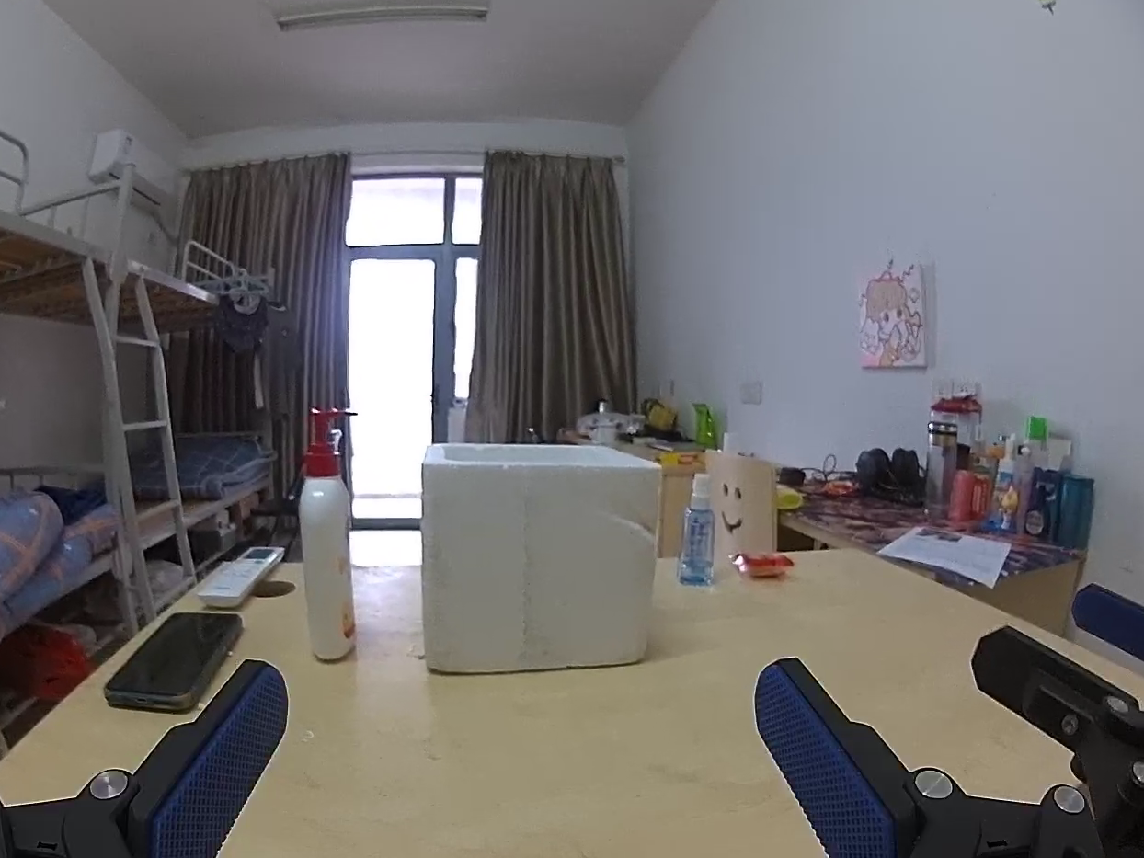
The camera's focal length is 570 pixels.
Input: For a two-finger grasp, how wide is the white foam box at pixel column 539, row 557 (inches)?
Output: About 6.9 inches.
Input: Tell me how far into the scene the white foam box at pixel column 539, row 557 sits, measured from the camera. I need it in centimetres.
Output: About 41.0 centimetres.
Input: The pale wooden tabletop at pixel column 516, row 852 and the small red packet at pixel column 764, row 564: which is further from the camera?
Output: The small red packet.
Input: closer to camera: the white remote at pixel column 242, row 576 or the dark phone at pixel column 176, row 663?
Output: The dark phone.
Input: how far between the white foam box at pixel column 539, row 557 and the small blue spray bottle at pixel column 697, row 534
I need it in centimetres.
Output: About 29.7 centimetres.
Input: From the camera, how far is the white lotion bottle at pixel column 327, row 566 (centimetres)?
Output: About 41.9 centimetres.
